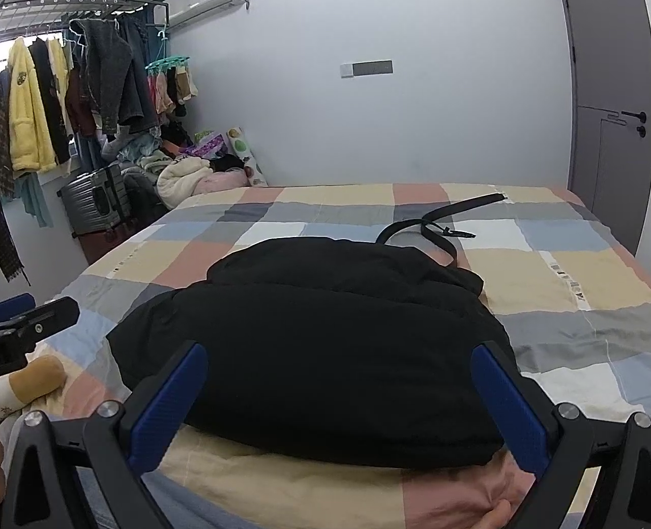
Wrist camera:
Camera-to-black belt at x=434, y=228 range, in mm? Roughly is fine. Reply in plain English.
The distance from the camera to the black belt at x=434, y=228 comes out to 795 millimetres.
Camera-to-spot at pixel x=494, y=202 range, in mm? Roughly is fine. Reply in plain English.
The distance from the camera to the spot at pixel x=494, y=202 comes out to 889 millimetres.
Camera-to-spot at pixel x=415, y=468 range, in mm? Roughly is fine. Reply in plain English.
The distance from the camera to the spot at pixel x=415, y=468 comes out to 268 millimetres.
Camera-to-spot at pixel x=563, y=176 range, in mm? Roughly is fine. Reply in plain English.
The distance from the camera to the spot at pixel x=563, y=176 comes out to 1604 millimetres.
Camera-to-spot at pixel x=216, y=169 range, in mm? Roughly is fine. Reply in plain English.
The distance from the camera to the spot at pixel x=216, y=169 comes out to 2116 millimetres.
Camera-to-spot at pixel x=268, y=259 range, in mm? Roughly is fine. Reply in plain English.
The distance from the camera to the spot at pixel x=268, y=259 comes out to 452 millimetres.
